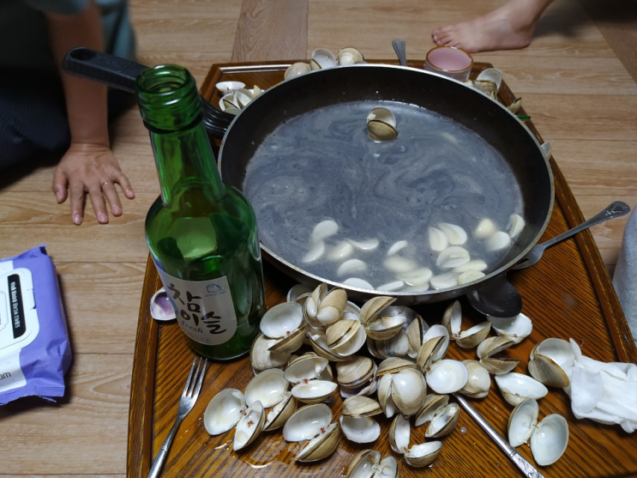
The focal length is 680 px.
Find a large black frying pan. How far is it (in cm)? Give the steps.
Pixel: (404, 93)
Opposite edges: (71, 51), (551, 209)
Span in pixels = √((551 - 71)² + (209 - 51)²) = 505 px
Physical span ≈ 48.0 cm
Depth = focal length · physical span / span in pixels = 680 · 48.0 / 505 = 64.6 cm
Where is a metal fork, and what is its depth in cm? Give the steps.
Pixel: (182, 410)
Opposite edges: (152, 477), (204, 359)
Span in pixels = √((204 - 152)² + (477 - 359)²) = 129 px
Physical span ≈ 9.2 cm
Depth = focal length · physical span / span in pixels = 680 · 9.2 / 129 = 48.5 cm
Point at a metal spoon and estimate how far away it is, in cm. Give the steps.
Pixel: (585, 225)
Opposite edges: (511, 268), (626, 203)
Span in pixels = √((626 - 511)² + (268 - 203)²) = 132 px
Physical span ≈ 10.8 cm
Depth = focal length · physical span / span in pixels = 680 · 10.8 / 132 = 55.6 cm
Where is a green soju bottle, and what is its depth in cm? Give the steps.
Pixel: (198, 222)
Opposite edges: (159, 65), (231, 356)
Span in pixels = √((231 - 159)² + (356 - 65)²) = 300 px
Physical span ≈ 19.7 cm
Depth = focal length · physical span / span in pixels = 680 · 19.7 / 300 = 44.7 cm
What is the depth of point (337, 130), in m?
0.68
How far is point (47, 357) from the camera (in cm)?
61.9
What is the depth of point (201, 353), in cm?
50.4
